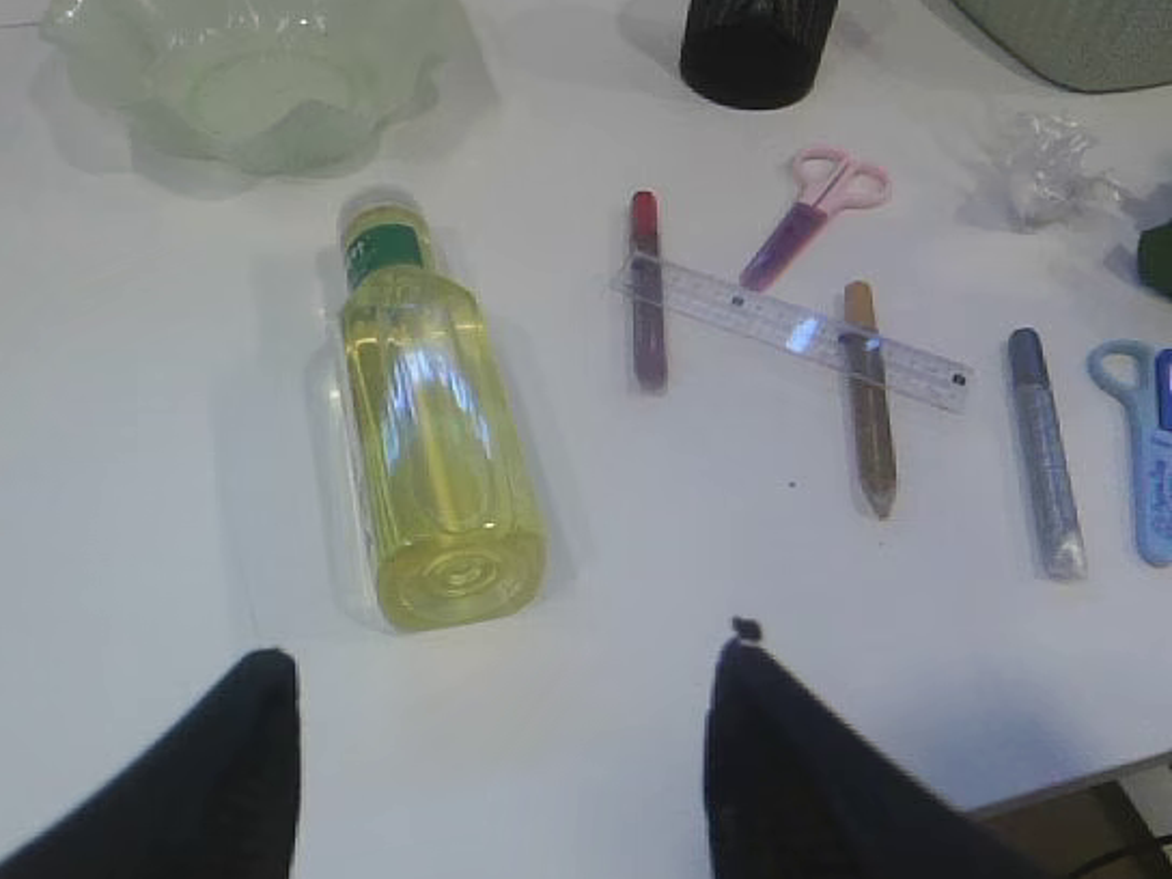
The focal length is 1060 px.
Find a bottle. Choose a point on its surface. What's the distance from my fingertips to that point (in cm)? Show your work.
Where the fingertips would meet: at (503, 720), depth ≈ 12.0 cm
Bottle: at (455, 531), depth ≈ 36.0 cm
Forward = object depth - fingertip depth = 36.0 - 12.0 = 24.0 cm
Right of the fingertips ≈ -1.2 cm
Down from the fingertips ≈ -0.1 cm
Distance = sqrt(forward^2 + right^2 + down^2) = sqrt(24.0^2 + (-1.2)^2 + (-0.1)^2) = 24.0 cm
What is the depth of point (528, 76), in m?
0.626
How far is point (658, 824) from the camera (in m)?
0.350
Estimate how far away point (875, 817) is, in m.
0.082
